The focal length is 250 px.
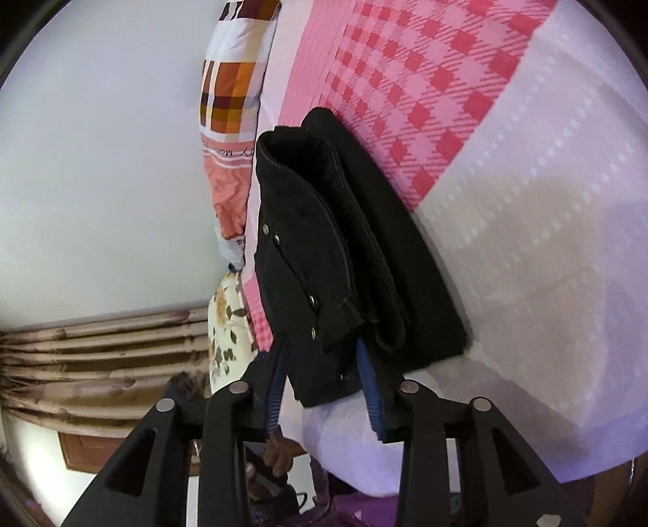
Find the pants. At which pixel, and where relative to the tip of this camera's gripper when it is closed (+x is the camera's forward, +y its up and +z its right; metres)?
(324, 260), offset (0.010, 0.045, 0.000)

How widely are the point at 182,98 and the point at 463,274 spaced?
0.715 meters

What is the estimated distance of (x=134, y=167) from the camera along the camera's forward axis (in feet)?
1.784

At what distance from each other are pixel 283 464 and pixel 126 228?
92.6 cm

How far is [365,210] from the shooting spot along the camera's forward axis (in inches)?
5.10

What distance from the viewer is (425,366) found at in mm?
107

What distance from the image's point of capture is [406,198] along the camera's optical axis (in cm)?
12.5

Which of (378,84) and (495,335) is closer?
(495,335)

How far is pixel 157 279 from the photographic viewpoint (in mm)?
1022

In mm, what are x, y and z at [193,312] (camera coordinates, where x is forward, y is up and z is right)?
(1284, -212, -743)

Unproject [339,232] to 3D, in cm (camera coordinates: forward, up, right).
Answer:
(12.1, 2.1, 0.8)

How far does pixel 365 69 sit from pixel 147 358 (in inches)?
57.88

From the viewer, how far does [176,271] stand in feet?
3.380

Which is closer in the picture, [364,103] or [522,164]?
[522,164]

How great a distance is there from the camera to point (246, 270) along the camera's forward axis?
81.8 cm

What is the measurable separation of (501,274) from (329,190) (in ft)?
0.338

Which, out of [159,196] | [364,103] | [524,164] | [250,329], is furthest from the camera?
[250,329]

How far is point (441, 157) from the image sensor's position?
0.321 feet

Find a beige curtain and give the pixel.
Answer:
[101,365]
